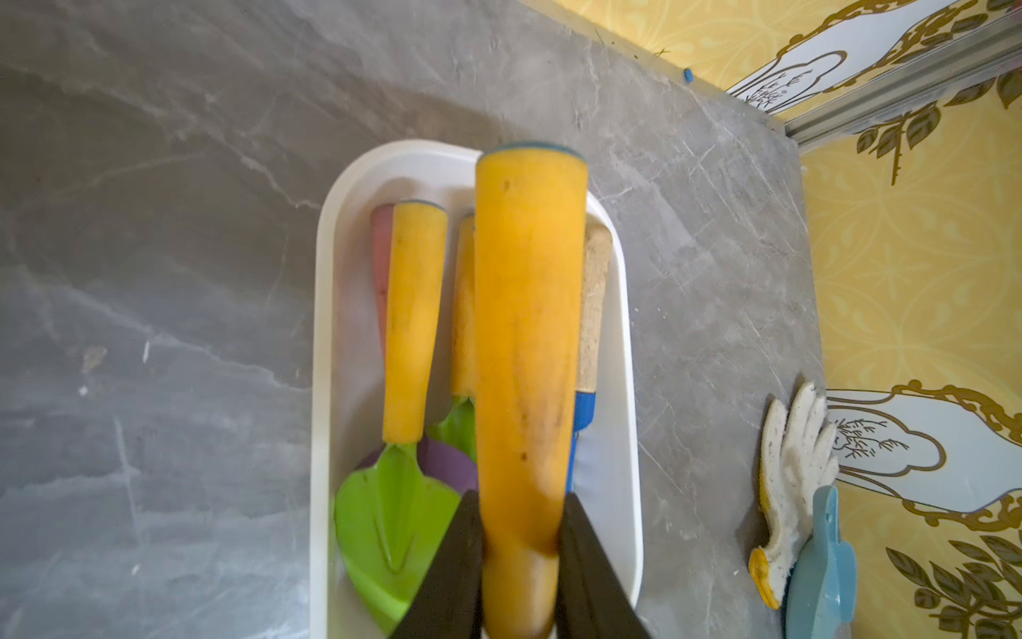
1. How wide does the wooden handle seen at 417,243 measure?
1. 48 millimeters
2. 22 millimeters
2
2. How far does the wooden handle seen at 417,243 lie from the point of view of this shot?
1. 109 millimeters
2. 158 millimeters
2
